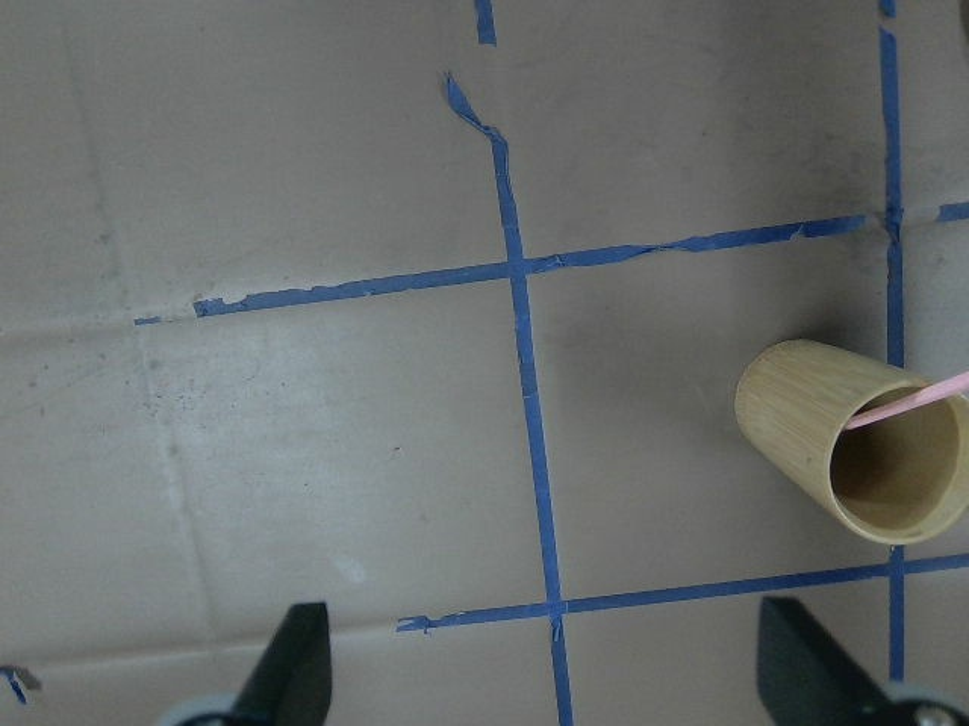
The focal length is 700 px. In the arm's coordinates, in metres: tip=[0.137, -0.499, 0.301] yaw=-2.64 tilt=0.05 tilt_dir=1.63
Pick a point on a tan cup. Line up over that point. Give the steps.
Tan cup: at (889, 477)
Going straight down, the gripper lands at: (517, 387)
Gap right in the picture ≈ 0.207 m
Gap up in the picture ≈ -0.042 m
Picture right, in the arm's axes = (cos(yaw), sin(yaw)) = (cos(-2.64), sin(-2.64)) = (-0.877, -0.481)
Picture up, in the arm's axes = (-sin(yaw), cos(yaw)) = (0.481, -0.877)
Move = gap right * picture right + gap up * picture up = 0.207 * (-0.877, -0.481) + (-0.042) * (0.481, -0.877) = (-0.202, -0.063) m
Target = tip + move = (0.137, -0.499) + (-0.202, -0.063) = (-0.065, -0.562) m
Length of the move = sqrt((-0.202)^2 + (-0.063)^2) = 0.212 m
Lined up before the move (within 0.02 m)? 0.212 >= 0.02, so no
